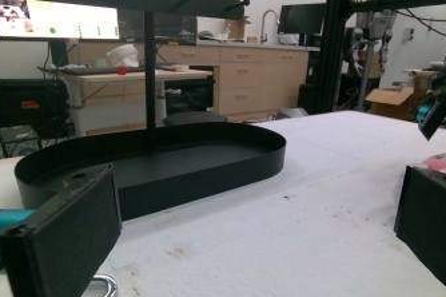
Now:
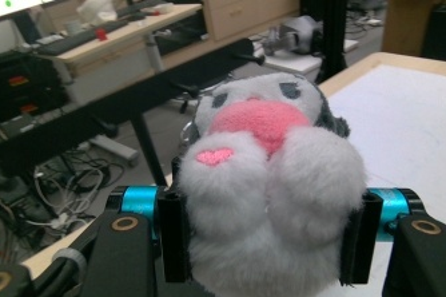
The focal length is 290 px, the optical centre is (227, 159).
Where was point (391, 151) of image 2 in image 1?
[345, 142]
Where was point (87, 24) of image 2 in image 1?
[110, 66]
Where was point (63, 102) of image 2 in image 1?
[64, 134]
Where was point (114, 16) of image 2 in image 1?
[136, 65]
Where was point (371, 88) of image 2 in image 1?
[339, 118]
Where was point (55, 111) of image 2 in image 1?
[52, 140]
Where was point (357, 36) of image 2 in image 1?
hidden
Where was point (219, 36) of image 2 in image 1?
[222, 113]
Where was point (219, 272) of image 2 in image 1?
moved
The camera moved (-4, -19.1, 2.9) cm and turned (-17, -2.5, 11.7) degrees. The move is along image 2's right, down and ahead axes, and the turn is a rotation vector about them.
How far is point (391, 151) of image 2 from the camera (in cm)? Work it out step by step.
Same point in image 1: (345, 142)
Lens distortion: small
Corrected for the turn = (345, 142) rotated by (17, 2.5, -11.7) degrees = (354, 22)
Shift in y = 22 - 151 = -129 px
Pixels from centre = 22 - 159 = -137 px
Depth = (focal length * move down - pixels from centre * move ahead) / shift = (290 * (-19.1) - (-137) * 2.9) / (-129) = (-5539 - (-397.3)) / (-129) = -5141.7 / (-129) = 39.9 cm
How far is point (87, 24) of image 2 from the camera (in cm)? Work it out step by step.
Same point in image 1: (110, 66)
Lens distortion: small
Corrected for the turn = (110, 66) rotated by (17, 2.5, -11.7) degrees = (81, -9)
Shift in y = -9 - 24 = -33 px
Pixels from centre = -9 - 159 = -168 px
Depth = (focal length * move down - pixels from centre * move ahead) / shift = (290 * (-19.1) - (-168) * 2.9) / (-33) = (-5539 - (-487.2)) / (-33) = -5051.8 / (-33) = 153.1 cm
